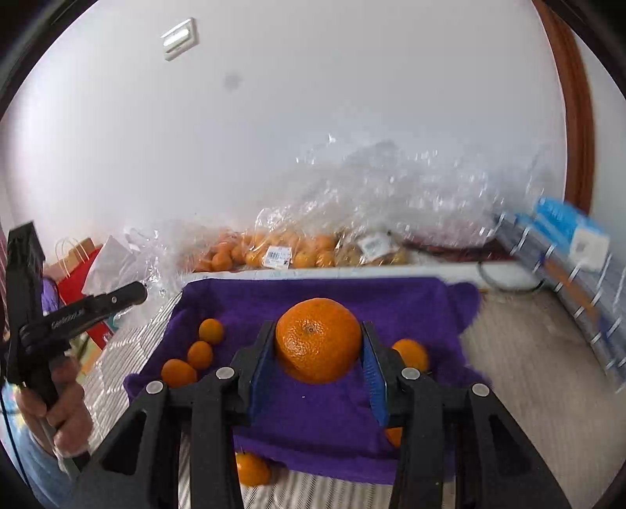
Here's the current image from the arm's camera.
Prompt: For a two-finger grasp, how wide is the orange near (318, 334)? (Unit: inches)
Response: 1.5 in

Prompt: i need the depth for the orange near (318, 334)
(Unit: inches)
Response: 3.9 in

